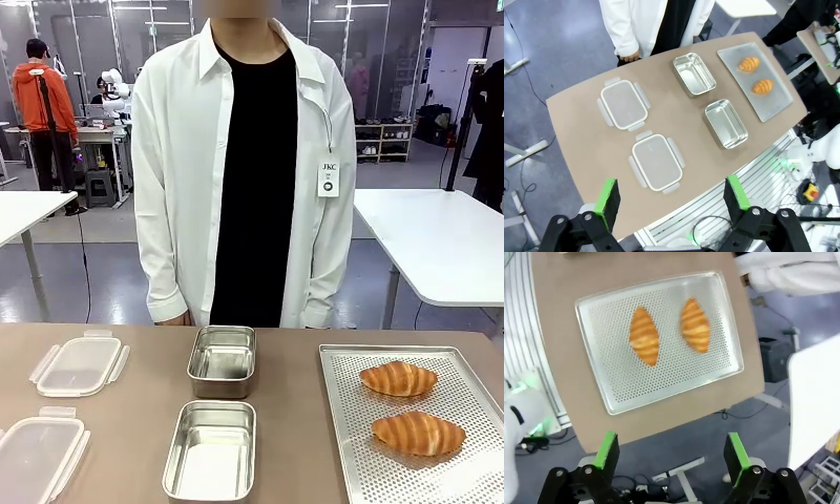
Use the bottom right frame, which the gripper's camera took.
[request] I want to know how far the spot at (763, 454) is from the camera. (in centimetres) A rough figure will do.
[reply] 187 cm.
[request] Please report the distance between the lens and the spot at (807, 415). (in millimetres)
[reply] 700 mm.
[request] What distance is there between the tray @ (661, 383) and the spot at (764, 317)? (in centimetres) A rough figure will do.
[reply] 150 cm.
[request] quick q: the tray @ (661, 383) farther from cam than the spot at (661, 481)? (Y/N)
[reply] N.
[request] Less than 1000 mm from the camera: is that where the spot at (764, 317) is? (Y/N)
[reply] N.
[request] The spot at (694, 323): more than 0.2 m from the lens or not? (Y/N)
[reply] Y.
